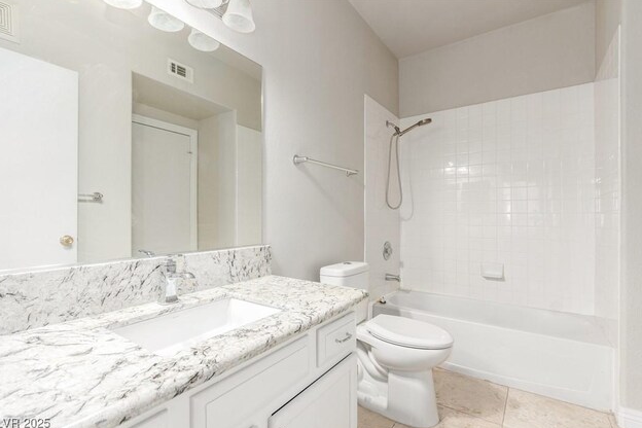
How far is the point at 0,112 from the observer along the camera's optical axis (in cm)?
73

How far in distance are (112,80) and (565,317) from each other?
290 centimetres

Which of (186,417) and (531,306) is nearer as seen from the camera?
(186,417)

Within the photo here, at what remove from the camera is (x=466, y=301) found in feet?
8.44

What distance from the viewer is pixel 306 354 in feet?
2.89

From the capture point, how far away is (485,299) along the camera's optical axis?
254 centimetres

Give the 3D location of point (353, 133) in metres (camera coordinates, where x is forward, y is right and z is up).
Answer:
(2.22, 0.24, 0.59)

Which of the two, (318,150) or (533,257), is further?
(533,257)

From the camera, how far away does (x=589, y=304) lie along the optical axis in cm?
219

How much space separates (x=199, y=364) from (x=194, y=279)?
0.57m

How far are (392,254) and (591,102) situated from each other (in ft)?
6.05

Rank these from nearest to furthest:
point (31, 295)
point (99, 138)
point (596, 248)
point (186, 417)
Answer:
point (186, 417)
point (31, 295)
point (99, 138)
point (596, 248)

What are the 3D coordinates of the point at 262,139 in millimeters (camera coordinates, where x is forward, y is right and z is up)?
(1474, -280, 360)

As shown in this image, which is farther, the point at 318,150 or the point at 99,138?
the point at 318,150

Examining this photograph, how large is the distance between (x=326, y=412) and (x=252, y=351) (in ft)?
1.58

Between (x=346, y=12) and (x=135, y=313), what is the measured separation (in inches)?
88.3

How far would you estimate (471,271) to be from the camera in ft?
8.58

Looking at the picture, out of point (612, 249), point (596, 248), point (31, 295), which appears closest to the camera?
point (31, 295)

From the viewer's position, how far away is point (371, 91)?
2.49 metres

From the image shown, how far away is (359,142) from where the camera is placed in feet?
7.52

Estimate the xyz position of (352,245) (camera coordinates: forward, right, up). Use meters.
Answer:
(2.19, 0.23, -0.23)

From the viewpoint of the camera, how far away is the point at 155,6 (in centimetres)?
107

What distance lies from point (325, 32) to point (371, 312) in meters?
1.99
